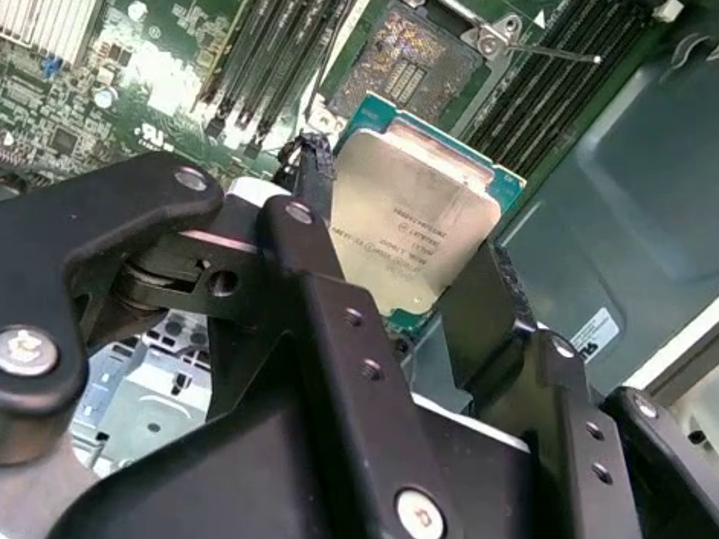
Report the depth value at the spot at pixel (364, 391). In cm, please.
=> 7.6 cm
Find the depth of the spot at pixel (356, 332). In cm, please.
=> 8.7 cm
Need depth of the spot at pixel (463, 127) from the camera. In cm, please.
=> 29.9 cm
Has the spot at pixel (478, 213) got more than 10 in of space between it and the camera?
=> no
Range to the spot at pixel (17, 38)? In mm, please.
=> 273 mm
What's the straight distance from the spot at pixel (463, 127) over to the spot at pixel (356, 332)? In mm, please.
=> 233 mm
